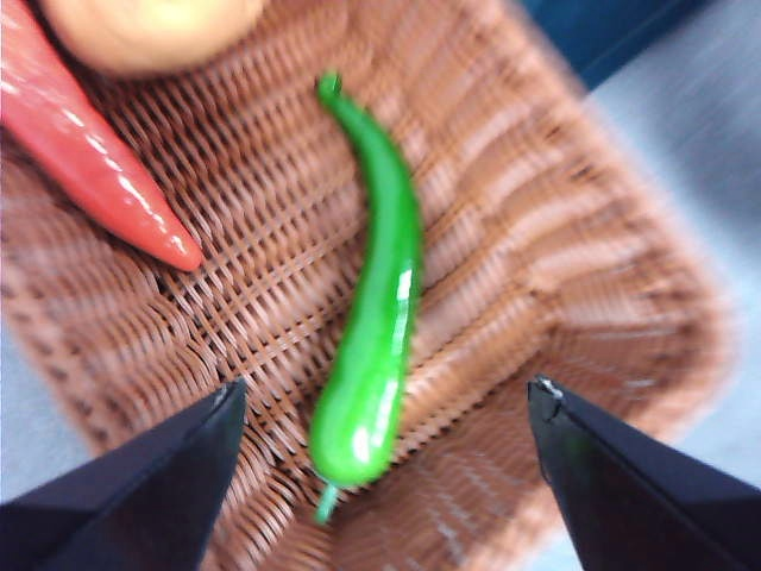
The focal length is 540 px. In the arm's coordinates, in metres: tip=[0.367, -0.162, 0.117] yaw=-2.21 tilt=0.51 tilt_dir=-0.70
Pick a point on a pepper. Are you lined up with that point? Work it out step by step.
Pepper: at (371, 309)
Where the gripper would land: (384, 386)
Offset right in the image ~ -0.004 m
Offset up in the image ~ 0.028 m
Image right, in the arm's axes = (cos(yaw), sin(yaw)) = (cos(-2.21), sin(-2.21)) = (-0.597, -0.803)
Image up, in the arm's axes = (-sin(yaw), cos(yaw)) = (0.803, -0.597)
Move = offset right * image right + offset up * image up = -0.004 * (-0.597, -0.803) + 0.028 * (0.803, -0.597) = (0.025, -0.014) m
New position = tip + move = (0.367, -0.162) + (0.025, -0.014) = (0.392, -0.176) m
Length of the move = sqrt(0.025**2 + (-0.014)**2) = 0.029 m
Lined up (within 0.02 m)? 0.029 >= 0.02, so no
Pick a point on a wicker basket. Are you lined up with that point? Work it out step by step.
Wicker basket: at (559, 249)
Where the gripper would land: (384, 386)
Offset right in the image ~ 0.071 m
Offset up in the image ~ 0.053 m
Image right, in the arm's axes = (cos(yaw), sin(yaw)) = (cos(-2.21), sin(-2.21)) = (-0.597, -0.803)
Image up, in the arm's axes = (-sin(yaw), cos(yaw)) = (0.803, -0.597)
Move = offset right * image right + offset up * image up = 0.071 * (-0.597, -0.803) + 0.053 * (0.803, -0.597) = (0.000, -0.089) m
New position = tip + move = (0.367, -0.162) + (0.000, -0.089) = (0.367, -0.251) m
Length of the move = sqrt(0.000**2 + (-0.089)**2) = 0.089 m
Lined up (within 0.02 m)? 0.089 >= 0.02, so no
